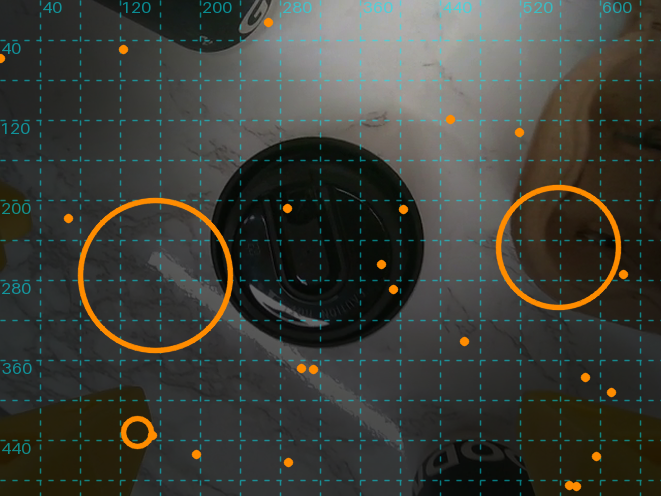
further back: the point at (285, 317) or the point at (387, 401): the point at (387, 401)
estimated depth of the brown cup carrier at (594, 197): 18.5cm
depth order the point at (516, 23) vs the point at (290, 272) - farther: the point at (516, 23)
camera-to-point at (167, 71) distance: 21.3cm
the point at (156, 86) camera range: 21.4cm
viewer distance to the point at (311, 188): 14.6cm
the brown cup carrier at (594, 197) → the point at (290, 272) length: 14.3cm
